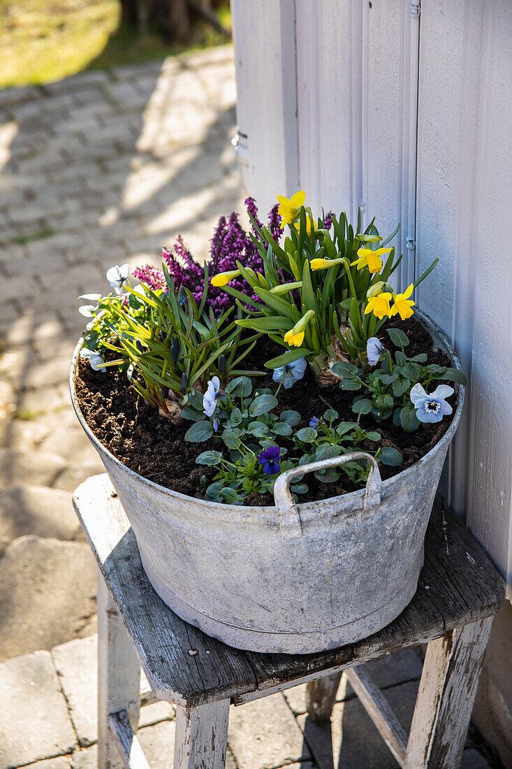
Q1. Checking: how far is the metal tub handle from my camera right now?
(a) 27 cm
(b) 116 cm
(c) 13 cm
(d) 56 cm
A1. b

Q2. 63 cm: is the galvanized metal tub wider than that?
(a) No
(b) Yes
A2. a

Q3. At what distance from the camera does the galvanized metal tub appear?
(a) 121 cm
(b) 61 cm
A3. a

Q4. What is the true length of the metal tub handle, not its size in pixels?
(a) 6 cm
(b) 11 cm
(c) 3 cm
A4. b

